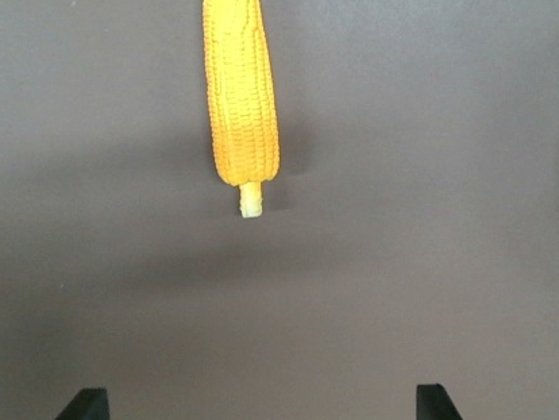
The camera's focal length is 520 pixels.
The distance separating the corn near <243, 115> from the fingertips is 0.252 m.
